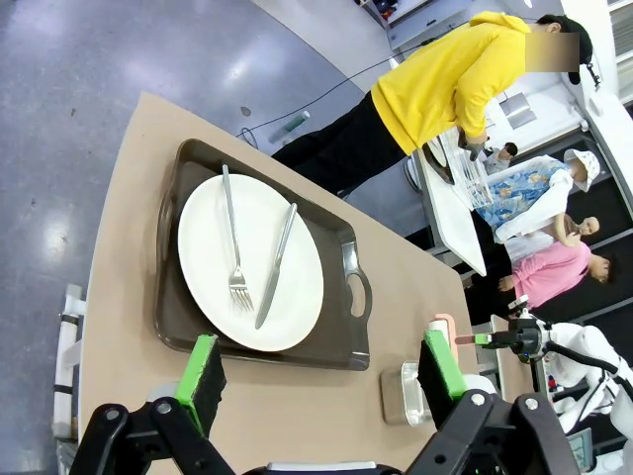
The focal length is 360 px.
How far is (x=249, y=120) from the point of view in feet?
6.131

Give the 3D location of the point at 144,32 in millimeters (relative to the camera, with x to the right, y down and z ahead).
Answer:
(-873, -1077, 1470)

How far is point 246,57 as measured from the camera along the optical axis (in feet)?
6.751

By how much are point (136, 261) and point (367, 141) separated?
92.4 centimetres

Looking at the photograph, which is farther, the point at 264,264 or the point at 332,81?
the point at 332,81

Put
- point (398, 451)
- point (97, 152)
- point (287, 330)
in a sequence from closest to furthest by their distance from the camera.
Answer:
1. point (287, 330)
2. point (398, 451)
3. point (97, 152)

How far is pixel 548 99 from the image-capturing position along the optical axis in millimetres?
3338

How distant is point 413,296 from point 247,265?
53.4cm

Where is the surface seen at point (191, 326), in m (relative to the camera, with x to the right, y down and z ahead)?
(-0.144, 0.097, 0.393)

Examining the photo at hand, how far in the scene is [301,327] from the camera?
0.505 m

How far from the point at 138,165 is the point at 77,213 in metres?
0.832

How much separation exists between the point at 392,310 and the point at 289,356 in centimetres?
34.8

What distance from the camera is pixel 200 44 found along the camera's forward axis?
1.768 m

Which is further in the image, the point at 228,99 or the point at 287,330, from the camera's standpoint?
the point at 228,99

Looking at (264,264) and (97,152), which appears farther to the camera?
(97,152)

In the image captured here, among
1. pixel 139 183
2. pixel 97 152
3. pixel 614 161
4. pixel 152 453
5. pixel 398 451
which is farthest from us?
pixel 614 161

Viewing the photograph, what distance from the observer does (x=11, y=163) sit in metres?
0.859

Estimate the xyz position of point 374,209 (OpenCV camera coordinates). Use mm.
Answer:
(450, -256, 2715)

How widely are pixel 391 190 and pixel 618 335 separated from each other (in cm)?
296.2

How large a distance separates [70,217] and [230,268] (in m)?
0.890

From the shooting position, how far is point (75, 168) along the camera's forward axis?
1.050 metres

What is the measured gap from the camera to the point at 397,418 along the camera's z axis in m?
0.587

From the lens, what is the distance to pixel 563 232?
1.621 meters
